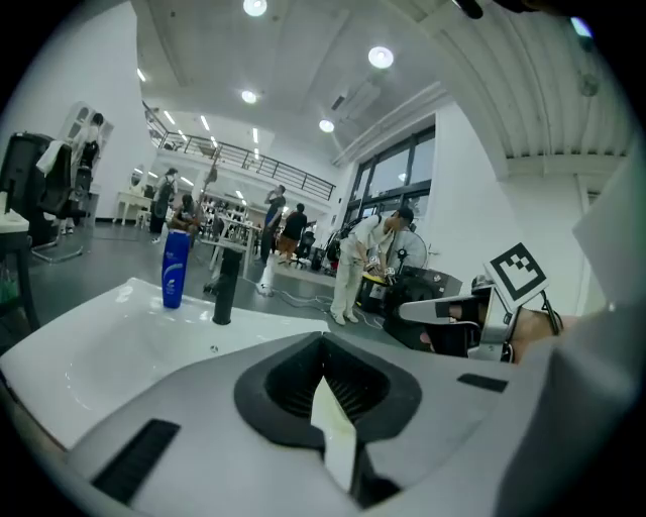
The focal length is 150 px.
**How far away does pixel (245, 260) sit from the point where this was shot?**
196 cm.

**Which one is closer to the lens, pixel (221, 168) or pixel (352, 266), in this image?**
Pixel (352, 266).

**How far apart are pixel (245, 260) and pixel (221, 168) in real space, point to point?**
480 cm.

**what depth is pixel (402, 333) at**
153 cm.

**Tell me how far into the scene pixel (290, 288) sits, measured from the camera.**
232 cm.

